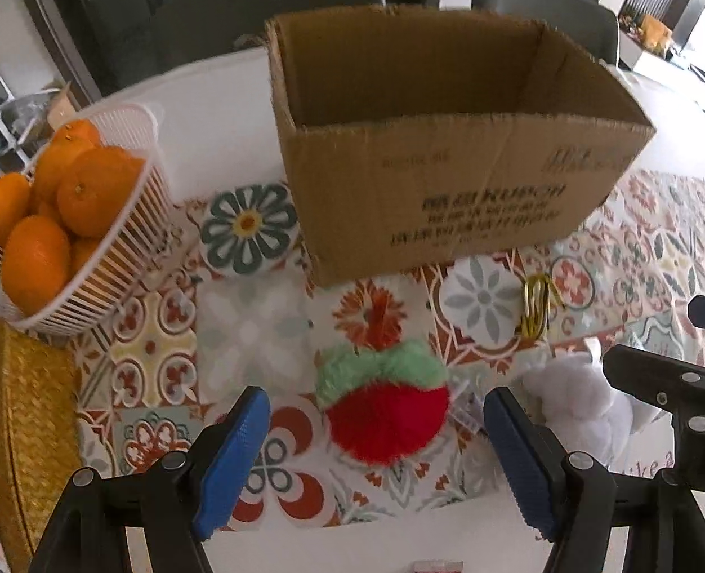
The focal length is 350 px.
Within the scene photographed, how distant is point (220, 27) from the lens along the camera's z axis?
39.5 cm

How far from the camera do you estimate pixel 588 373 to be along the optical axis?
17.8 centimetres

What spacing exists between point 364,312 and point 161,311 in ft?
0.57

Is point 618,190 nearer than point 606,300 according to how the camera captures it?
No

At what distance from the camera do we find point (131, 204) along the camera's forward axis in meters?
0.22

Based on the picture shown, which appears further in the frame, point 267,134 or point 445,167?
point 267,134

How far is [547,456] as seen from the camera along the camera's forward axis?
7.1cm

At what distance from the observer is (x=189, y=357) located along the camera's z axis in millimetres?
251

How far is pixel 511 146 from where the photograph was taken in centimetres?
15.0

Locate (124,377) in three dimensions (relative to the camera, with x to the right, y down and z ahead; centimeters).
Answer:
(-19.9, 7.5, 24.5)

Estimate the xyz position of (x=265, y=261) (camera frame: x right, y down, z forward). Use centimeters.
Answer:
(-7.2, -2.1, 28.2)

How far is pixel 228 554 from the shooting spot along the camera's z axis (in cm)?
19.0

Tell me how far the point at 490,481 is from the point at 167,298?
299 millimetres

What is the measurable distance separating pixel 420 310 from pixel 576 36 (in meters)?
0.68

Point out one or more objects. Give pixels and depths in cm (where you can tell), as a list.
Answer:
- white plush toy [577, 398]: 17.7 cm
- woven yellow case [25, 425]
- open cardboard box [453, 189]: 17.7 cm

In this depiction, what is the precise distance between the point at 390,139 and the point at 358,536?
24.5cm

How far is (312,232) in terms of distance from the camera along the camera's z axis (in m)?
0.19
